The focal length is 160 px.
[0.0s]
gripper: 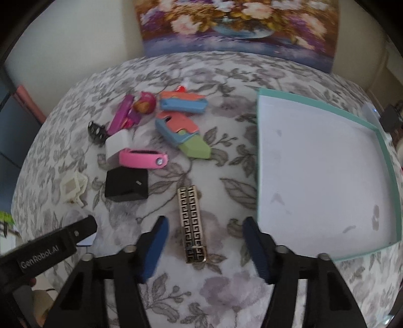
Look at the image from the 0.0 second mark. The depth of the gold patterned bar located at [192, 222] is 14.7 cm.
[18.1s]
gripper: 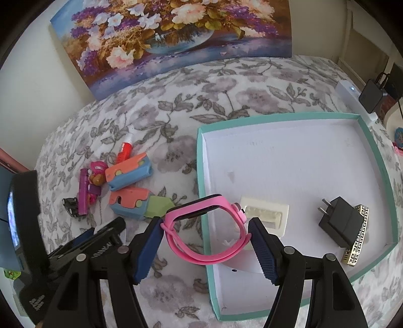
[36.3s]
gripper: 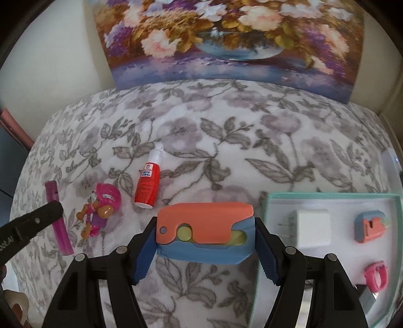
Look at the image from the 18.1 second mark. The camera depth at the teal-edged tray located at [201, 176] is 17.1 cm.
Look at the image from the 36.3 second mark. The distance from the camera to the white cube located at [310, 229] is 11.6 cm.
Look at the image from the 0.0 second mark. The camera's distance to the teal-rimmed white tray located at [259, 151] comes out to 15.2 cm.
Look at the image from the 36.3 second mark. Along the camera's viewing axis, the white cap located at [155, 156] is 18.9 cm out.
